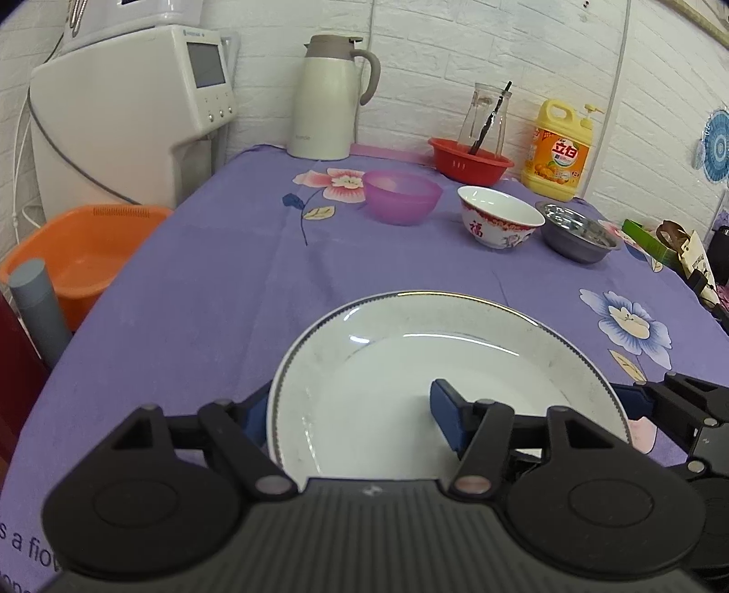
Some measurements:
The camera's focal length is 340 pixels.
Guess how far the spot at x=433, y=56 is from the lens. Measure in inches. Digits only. 23.4
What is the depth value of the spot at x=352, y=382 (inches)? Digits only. 6.3
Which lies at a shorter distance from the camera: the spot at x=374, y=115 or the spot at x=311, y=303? spot at x=311, y=303
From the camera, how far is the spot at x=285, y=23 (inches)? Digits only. 20.4
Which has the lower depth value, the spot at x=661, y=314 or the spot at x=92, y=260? spot at x=661, y=314
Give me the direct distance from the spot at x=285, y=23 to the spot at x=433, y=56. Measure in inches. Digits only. 13.0
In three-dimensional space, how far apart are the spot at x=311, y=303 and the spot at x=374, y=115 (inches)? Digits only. 23.4
